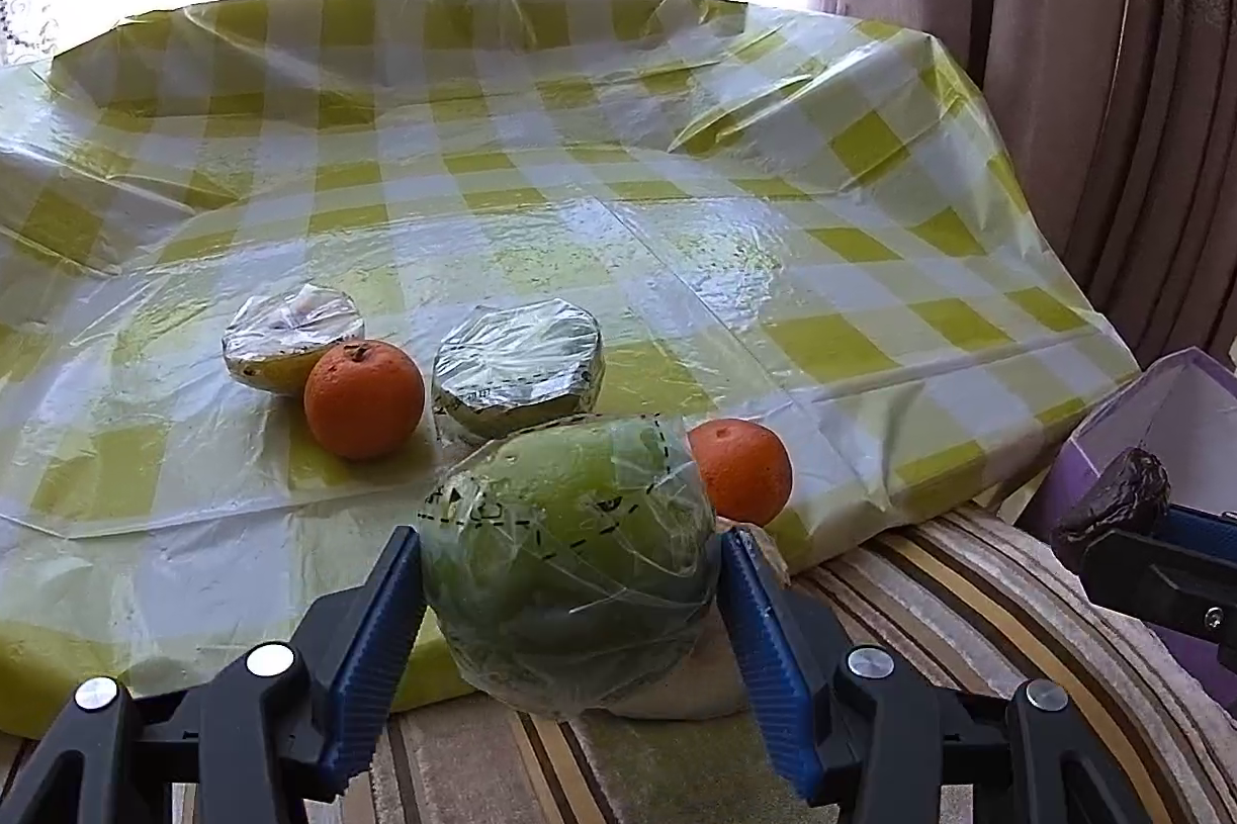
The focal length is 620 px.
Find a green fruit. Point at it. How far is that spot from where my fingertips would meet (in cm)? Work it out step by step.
Where the fingertips would meet: at (574, 548), depth ~ 13.1 cm
Green fruit: at (567, 548), depth ~ 9.6 cm
Ahead = object depth - fingertip depth = 9.6 - 13.1 = -3.5 cm
Right of the fingertips ~ -0.1 cm
Down from the fingertips ~ -0.9 cm
Distance = sqrt(ahead**2 + right**2 + down**2) = sqrt((-3.5)**2 + (-0.1)**2 + (-0.9)**2) = 3.6 cm
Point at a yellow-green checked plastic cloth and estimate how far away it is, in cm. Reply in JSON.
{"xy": [786, 215], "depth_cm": 44.1}
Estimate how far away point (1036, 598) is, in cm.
17.5
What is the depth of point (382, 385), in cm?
20.7
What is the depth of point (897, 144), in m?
0.468
